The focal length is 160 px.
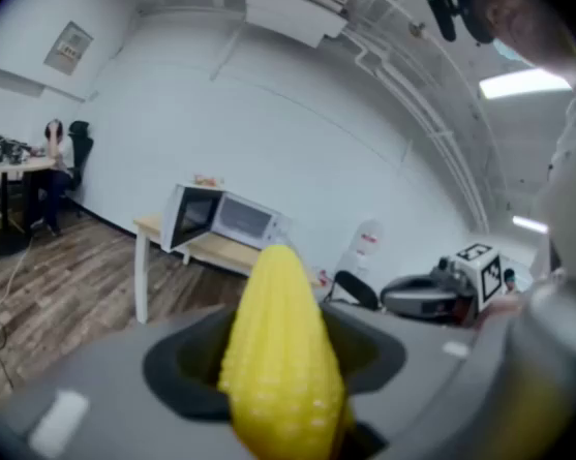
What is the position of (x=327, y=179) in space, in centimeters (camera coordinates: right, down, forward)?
(46.2, -58.9, 175.3)

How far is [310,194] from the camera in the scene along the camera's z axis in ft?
5.728

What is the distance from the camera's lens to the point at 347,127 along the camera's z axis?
167.1 centimetres

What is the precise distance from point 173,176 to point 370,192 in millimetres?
2368

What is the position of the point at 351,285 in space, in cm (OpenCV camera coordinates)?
(50.8, 44.6, 117.9)

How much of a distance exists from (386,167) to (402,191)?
1.713 feet

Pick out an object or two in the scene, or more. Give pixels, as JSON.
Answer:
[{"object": "corn", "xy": [282, 367]}]

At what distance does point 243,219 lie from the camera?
85.3 cm

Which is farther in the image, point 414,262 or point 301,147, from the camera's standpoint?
point 414,262

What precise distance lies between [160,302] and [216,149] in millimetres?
1468

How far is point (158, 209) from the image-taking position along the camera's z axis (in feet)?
4.352

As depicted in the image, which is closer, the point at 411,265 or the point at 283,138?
the point at 283,138

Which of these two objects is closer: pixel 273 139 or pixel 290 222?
pixel 290 222

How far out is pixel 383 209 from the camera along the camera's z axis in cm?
209.6

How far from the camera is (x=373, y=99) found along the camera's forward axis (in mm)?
1659

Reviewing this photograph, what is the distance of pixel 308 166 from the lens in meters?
1.658

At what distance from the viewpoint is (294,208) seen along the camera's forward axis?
1.736 m

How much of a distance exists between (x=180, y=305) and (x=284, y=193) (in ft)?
4.770
